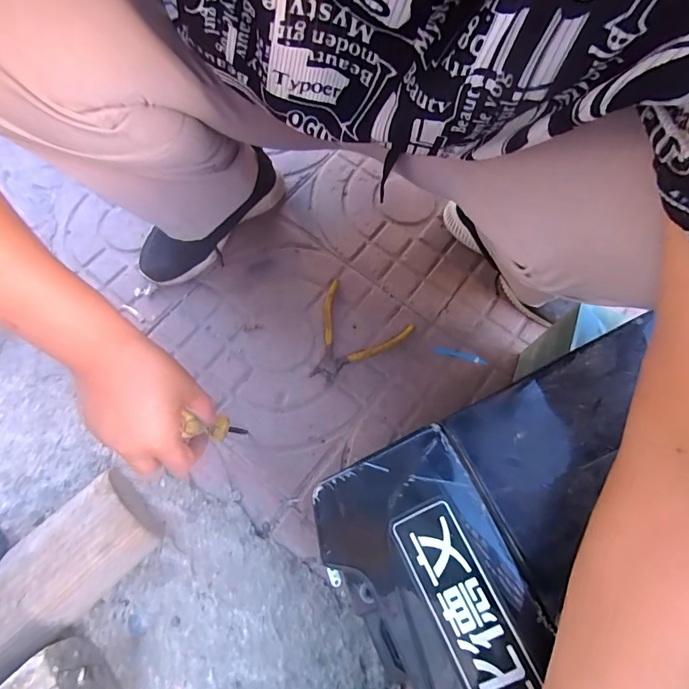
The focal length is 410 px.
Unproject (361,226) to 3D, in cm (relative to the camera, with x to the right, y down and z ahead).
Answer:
(2.7, -17.9, 61.8)

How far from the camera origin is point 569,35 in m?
0.150

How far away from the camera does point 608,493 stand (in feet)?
0.769

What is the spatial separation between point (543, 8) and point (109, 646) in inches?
22.99

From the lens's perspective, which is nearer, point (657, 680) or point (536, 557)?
point (657, 680)

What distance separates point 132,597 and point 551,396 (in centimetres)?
45.3

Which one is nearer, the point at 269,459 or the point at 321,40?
the point at 321,40

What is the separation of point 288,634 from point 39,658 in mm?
213

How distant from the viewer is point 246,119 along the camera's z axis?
373mm

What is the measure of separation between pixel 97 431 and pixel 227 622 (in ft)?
0.817

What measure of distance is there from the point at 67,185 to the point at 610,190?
2.451ft

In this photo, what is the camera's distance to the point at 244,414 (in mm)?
526

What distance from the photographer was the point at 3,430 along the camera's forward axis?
0.483m

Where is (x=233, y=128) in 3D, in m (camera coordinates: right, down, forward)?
(-0.103, -0.202, 0.380)

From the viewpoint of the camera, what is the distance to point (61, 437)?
0.486 m

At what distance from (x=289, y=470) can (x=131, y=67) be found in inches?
16.51

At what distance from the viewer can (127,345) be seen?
0.303m

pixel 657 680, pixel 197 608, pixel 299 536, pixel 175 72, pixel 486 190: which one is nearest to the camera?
pixel 657 680

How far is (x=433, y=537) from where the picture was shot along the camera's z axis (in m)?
0.306

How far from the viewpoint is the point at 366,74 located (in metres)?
0.231

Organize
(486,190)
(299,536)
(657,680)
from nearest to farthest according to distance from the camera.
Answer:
1. (657,680)
2. (486,190)
3. (299,536)

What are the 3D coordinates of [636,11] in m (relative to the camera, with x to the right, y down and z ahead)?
(0.098, -0.111, 0.134)

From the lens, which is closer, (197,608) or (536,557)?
(536,557)
